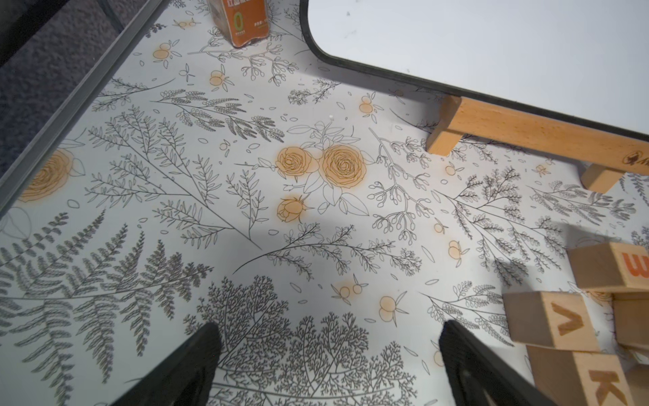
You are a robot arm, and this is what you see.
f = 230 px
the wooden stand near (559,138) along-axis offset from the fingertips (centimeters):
10.0
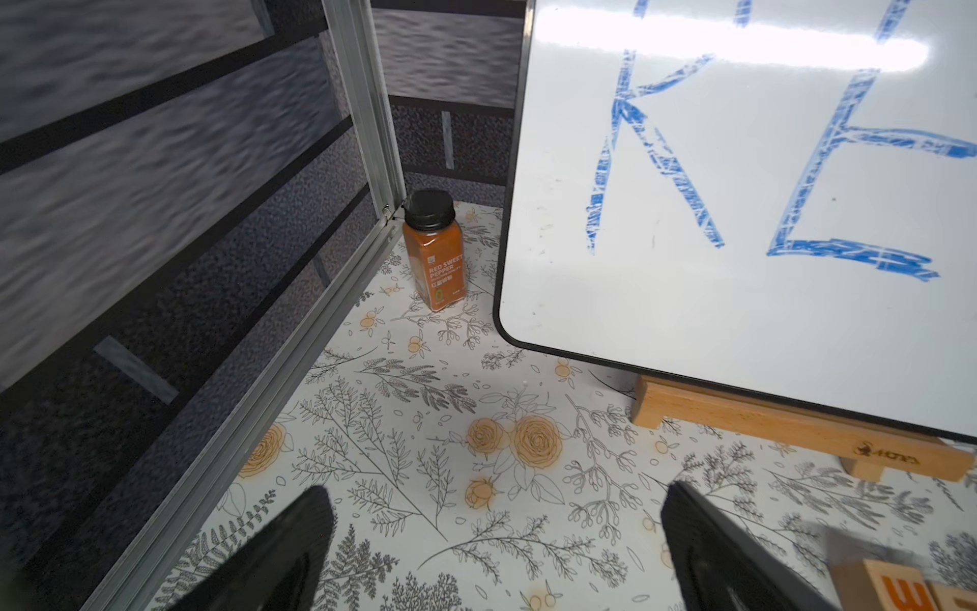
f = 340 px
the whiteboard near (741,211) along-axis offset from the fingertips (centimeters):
14.3
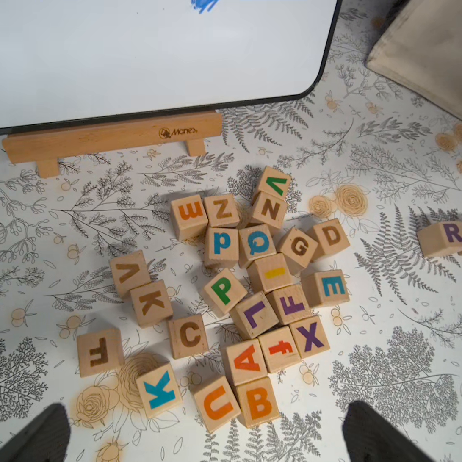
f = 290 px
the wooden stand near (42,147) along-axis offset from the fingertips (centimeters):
19.6
